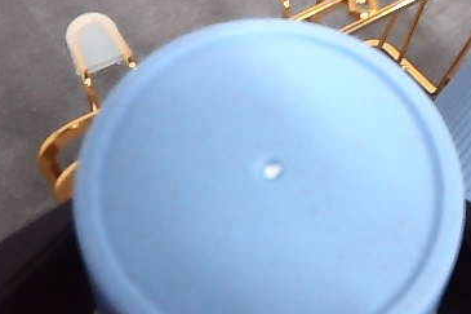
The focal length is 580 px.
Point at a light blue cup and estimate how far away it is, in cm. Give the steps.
Location: (271, 206)
Edges: (74, 204), (463, 201)
Size in pixels = √((463 − 74)² + (204 − 201)²) = 389 px
Real size ≈ 5.8 cm
Depth = focal length × real size ÷ size in pixels = 580 × 5.8 ÷ 389 = 8.6 cm
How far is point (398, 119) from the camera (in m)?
0.10
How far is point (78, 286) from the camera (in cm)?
10.8
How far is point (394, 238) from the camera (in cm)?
8.4
